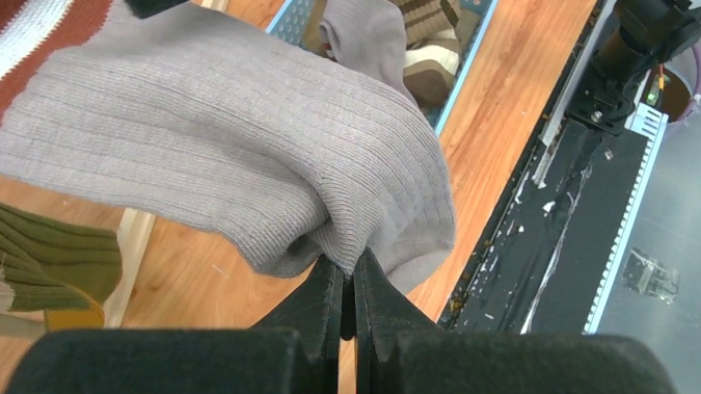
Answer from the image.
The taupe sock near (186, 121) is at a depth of 4.6 in.
